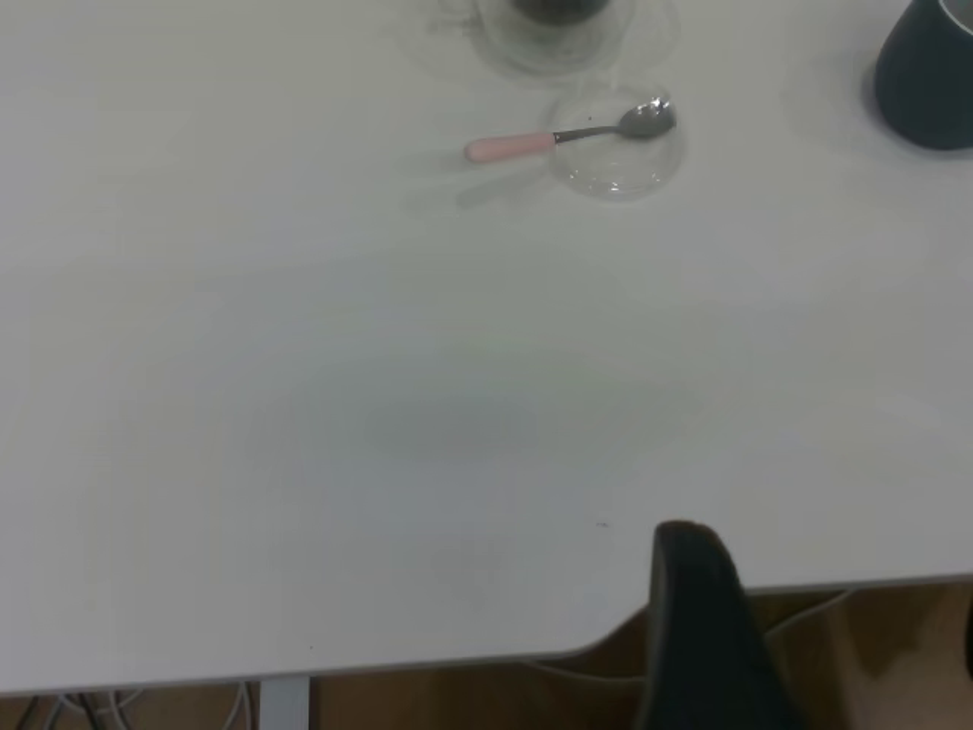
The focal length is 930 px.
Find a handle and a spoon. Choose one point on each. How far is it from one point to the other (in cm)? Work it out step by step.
Handle: at (497, 148), depth ≈ 58.2 cm
Spoon: at (649, 120), depth ≈ 59.1 cm
Offset in the image plane ≈ 9.8 cm
Depth offset = 59.1 - 58.2 = 0.9 cm
Total distance = sqrt(offset in the image plane^2 + depth offset^2) = sqrt(9.8^2 + 0.9^2) = 9.8 cm
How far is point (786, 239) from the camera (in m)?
0.56
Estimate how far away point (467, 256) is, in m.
0.55
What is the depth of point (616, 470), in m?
0.49
